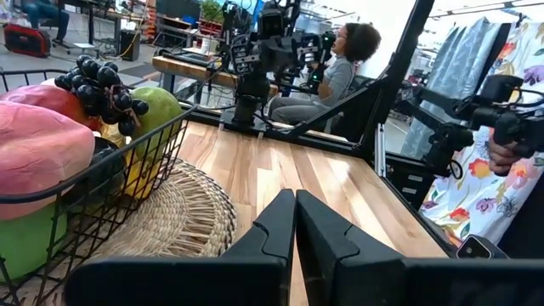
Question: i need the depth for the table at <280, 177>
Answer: about 22 in

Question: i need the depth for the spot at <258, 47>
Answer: about 25 in

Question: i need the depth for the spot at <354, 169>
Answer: about 28 in

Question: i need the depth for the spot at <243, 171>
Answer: about 21 in

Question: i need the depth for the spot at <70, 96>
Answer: about 11 in

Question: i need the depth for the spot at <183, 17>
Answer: about 188 in

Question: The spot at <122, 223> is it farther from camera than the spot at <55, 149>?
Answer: yes

